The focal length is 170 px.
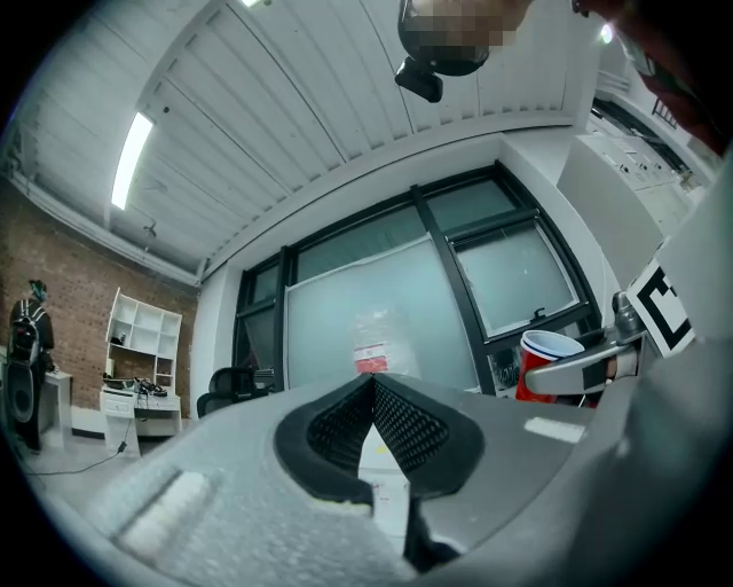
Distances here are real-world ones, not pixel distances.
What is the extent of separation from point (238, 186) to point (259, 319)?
5.290 ft

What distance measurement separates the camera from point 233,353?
72.56 inches

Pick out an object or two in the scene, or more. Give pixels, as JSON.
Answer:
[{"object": "red cup", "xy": [528, 368]}]

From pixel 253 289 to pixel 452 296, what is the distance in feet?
8.576

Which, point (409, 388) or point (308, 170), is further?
point (308, 170)

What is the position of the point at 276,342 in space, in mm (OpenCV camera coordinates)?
(-918, 524, 1576)

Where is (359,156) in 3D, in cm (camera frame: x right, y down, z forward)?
(-9.0, -132.5, 146.0)

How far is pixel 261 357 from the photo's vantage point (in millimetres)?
1863

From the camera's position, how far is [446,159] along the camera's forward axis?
1.284 m

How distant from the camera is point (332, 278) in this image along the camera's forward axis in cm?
165.4

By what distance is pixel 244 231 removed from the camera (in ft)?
6.554

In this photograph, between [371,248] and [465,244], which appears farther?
[371,248]

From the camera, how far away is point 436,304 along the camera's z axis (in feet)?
3.909

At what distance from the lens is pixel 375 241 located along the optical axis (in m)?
1.707

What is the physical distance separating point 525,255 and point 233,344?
324.6 centimetres

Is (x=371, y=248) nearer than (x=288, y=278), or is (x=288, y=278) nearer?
(x=371, y=248)

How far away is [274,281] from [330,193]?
1382mm

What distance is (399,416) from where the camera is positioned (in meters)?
0.081
